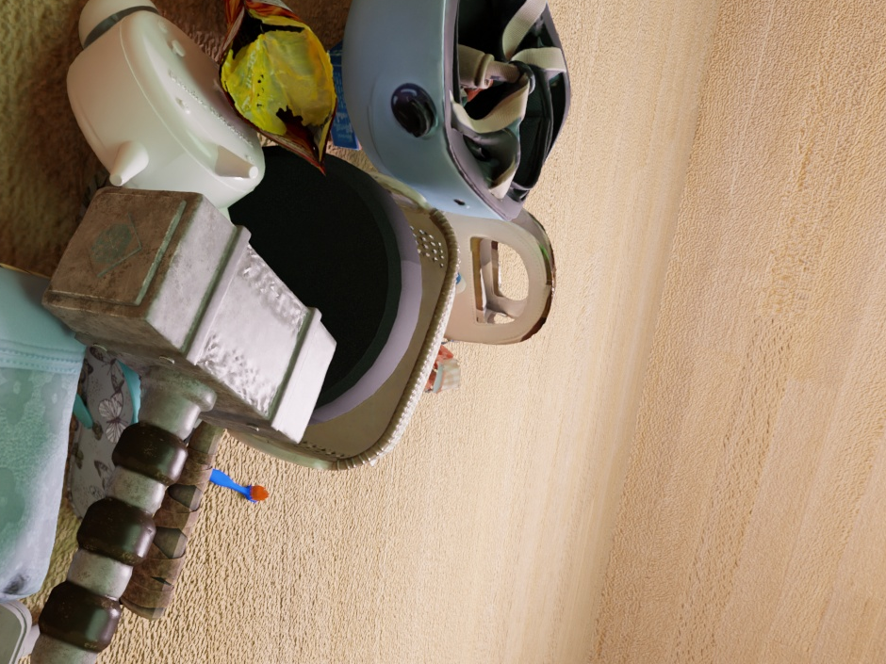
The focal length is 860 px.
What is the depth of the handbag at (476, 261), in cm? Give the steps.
Edges: (394, 180), (457, 341)
Real span parallel to the image plane ≈ 18.4 cm
Apparent span = sqrt((457 - 394)^2 + (341 - 180)^2) = 173 px
Depth = focal length * real span / apparent span = 860 * 18.4 / 173 = 91.5 cm
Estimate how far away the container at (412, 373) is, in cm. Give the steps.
Edges: (437, 209), (298, 464)
Real span parallel to the image plane ≈ 25.4 cm
Apparent span = sqrt((437 - 298)^2 + (464 - 209)^2) = 290 px
Depth = focal length * real span / apparent span = 860 * 25.4 / 290 = 75.3 cm
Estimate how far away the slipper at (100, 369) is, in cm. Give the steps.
Edges: (105, 170), (85, 513)
Real span parallel to the image plane ≈ 22.7 cm
Apparent span = sqrt((105 - 85)^2 + (513 - 170)^2) = 344 px
Depth = focal length * real span / apparent span = 860 * 22.7 / 344 = 56.8 cm
